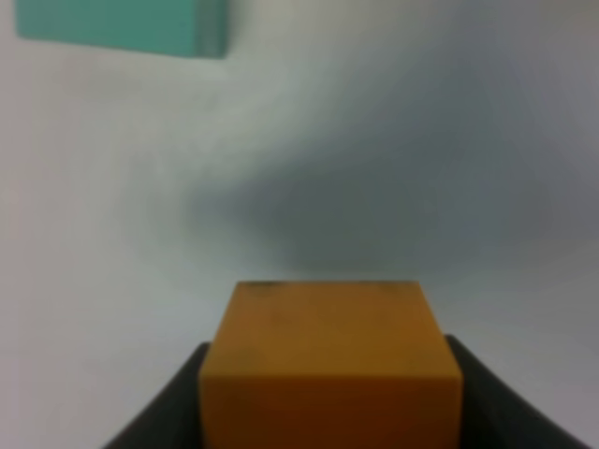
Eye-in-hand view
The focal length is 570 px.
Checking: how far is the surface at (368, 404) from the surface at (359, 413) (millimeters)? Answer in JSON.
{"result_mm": 2}
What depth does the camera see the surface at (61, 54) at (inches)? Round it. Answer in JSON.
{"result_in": 7}
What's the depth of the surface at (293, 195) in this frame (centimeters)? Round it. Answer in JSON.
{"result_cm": 17}
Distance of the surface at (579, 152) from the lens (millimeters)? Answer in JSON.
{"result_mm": 167}
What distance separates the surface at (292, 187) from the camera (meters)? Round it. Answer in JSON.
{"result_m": 0.17}
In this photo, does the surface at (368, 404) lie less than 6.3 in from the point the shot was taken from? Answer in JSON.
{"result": true}
